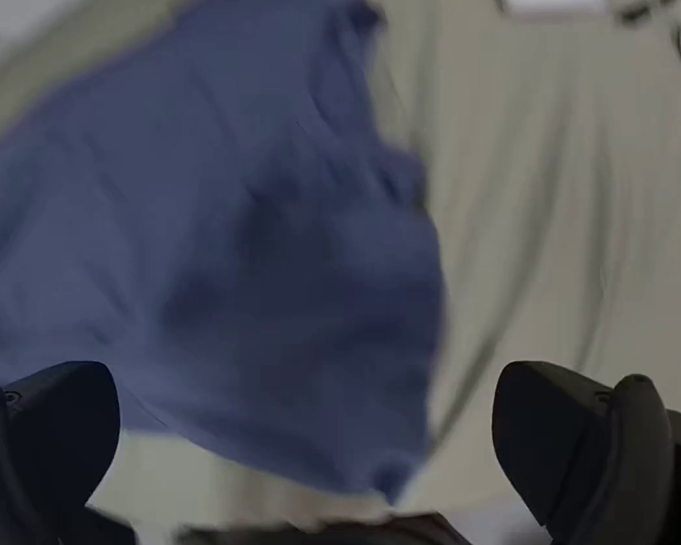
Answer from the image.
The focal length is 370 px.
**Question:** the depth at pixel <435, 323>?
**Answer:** Approximately 19.6 cm

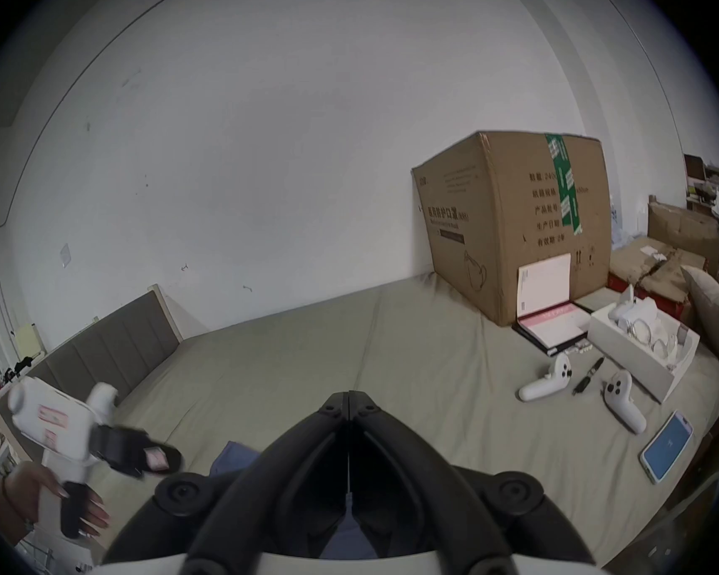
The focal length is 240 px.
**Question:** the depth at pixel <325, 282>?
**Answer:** Approximately 113.7 cm

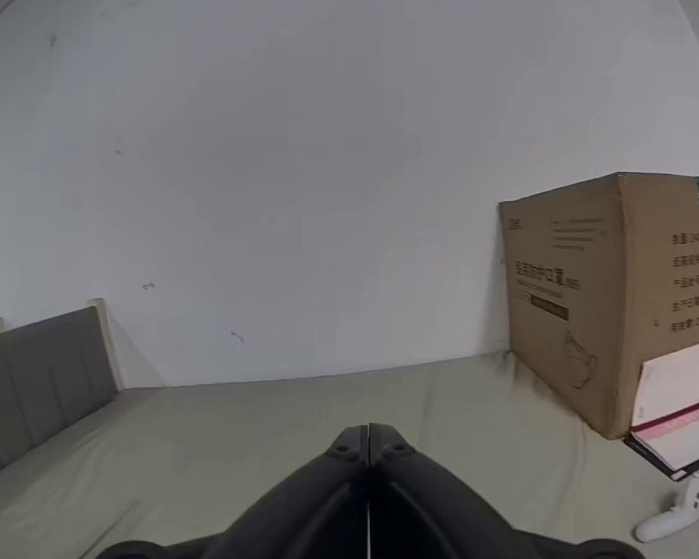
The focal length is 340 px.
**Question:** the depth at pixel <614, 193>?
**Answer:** Approximately 44.7 cm

